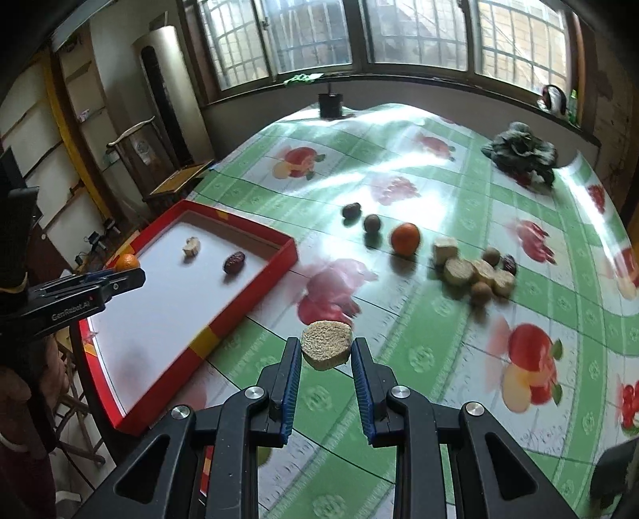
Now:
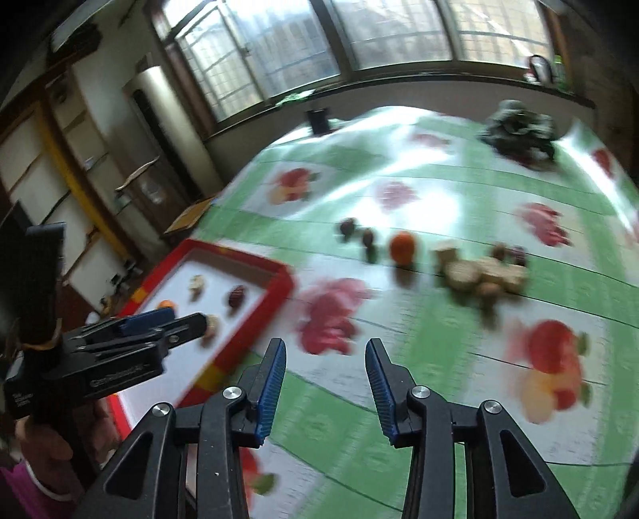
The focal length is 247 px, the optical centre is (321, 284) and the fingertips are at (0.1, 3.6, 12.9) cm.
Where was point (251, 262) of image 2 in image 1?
[252, 231]
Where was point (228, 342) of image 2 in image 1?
[224, 308]
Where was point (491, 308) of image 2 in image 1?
[481, 305]
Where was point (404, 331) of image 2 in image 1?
[401, 314]
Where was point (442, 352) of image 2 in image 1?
[434, 337]
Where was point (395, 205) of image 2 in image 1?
[396, 198]
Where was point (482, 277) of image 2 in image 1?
[475, 276]
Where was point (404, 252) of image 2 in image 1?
[407, 244]
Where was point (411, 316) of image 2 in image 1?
[408, 302]
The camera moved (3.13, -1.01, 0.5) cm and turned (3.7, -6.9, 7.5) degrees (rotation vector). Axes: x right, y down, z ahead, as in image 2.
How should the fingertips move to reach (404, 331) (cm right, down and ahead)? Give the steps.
Same point in image 1: (401, 314)
Lens distortion: small
With the camera's turn undone = (401, 314) rotated by (-3.7, 6.9, -7.5) degrees = (441, 319)
Parallax in x = 441 - 404 = 37 px
Pixels from centre = 441 - 321 = 120 px
Depth = (focal length · move right - pixels from centre · move ahead) / parallax = (247 · 3.13 - 120 · 0.5) / 37 = (773.11 - 60) / 37 = 713.11 / 37 = 19.3 cm
Right of the camera ≈ 6.8 cm
Down from the camera ≈ 3.9 cm
Offset = (right, down, depth) - fingertips = (6.8, 3.9, 19.3) - (0.1, 3.6, 12.9) = (6.7, 0.3, 6.4) cm
Would closing now pinch that exact spot? no
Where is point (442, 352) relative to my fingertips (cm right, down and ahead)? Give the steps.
Same point in image 1: (434, 337)
Lens distortion: noticeable, but triangulation still works here
With the camera's turn undone = (434, 337) rotated by (-3.7, 6.9, -7.5) degrees = (482, 340)
Parallax in x = 482 - 442 = 40 px
Pixels from centre = 482 - 321 = 161 px
Depth = (focal length · move right - pixels from centre · move ahead) / parallax = (247 · 3.13 - 161 · 0.5) / 40 = (773.11 - 80.5) / 40 = 692.61 / 40 = 17.3 cm
Right of the camera ≈ 9.5 cm
Down from the camera ≈ 5.4 cm
Offset = (right, down, depth) - fingertips = (9.5, 5.4, 17.3) - (0.1, 3.6, 12.9) = (9.4, 1.8, 4.4) cm
Would closing now pinch that exact spot? no
